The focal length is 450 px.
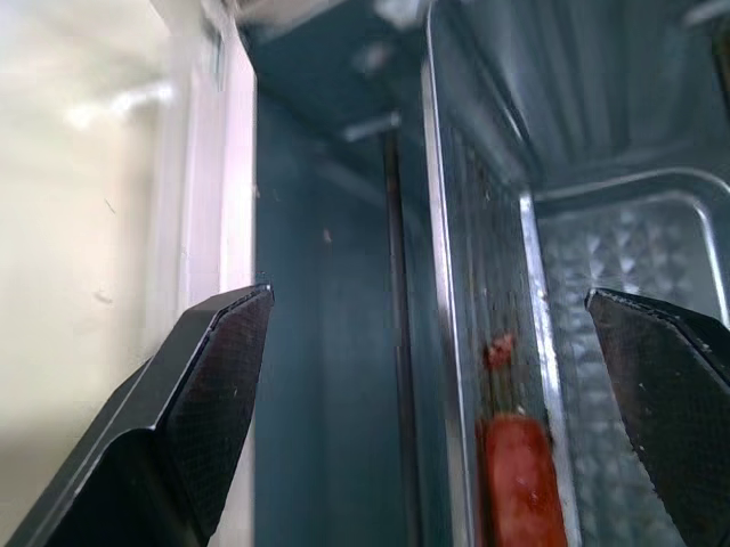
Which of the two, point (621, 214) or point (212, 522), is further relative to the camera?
point (621, 214)

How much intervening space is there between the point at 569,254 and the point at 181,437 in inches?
10.97

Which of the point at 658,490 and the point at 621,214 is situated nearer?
the point at 658,490

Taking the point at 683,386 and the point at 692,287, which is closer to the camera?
the point at 683,386

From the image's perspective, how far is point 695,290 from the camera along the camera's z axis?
0.249 metres

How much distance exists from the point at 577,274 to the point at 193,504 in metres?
0.276

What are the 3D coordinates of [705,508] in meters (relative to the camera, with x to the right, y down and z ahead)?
(0.051, 0.034, 0.066)

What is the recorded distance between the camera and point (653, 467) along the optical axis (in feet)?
0.253

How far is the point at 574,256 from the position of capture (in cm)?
28.6

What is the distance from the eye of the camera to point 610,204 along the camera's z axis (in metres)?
0.277

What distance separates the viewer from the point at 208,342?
0.069 m

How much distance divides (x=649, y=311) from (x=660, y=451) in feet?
0.077

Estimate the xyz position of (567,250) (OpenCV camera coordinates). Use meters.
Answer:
(0.133, -0.016, 0.288)

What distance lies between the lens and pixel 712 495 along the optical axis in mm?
65

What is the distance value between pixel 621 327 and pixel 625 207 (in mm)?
220

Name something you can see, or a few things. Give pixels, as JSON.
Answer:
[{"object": "shiny sausage tray", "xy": [582, 405]}, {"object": "red-brown sausage", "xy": [520, 478]}]

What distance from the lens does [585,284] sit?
0.282 meters

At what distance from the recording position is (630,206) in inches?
10.71
